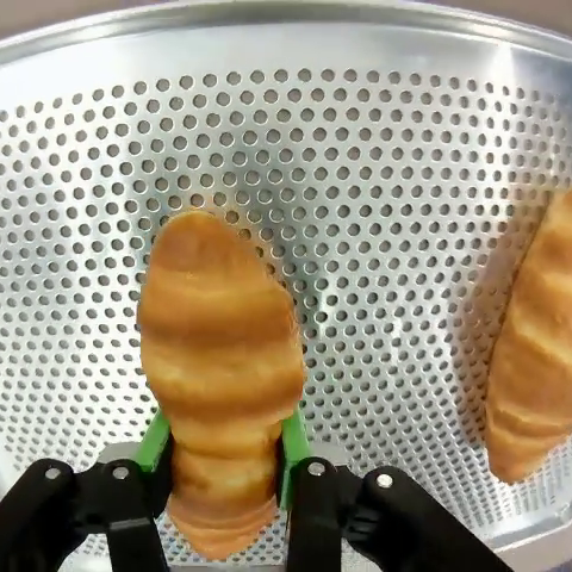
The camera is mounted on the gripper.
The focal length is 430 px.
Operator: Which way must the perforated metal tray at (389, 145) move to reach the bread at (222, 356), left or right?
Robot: Left
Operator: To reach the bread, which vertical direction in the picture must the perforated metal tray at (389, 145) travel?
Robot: Down
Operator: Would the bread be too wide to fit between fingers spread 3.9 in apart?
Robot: No
